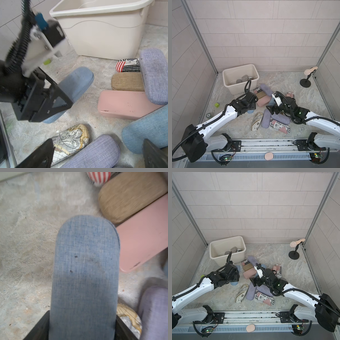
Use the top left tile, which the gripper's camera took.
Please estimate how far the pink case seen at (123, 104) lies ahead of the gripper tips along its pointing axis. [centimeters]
14.3 cm.
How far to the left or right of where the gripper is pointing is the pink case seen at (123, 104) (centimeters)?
7.0 cm to the right.
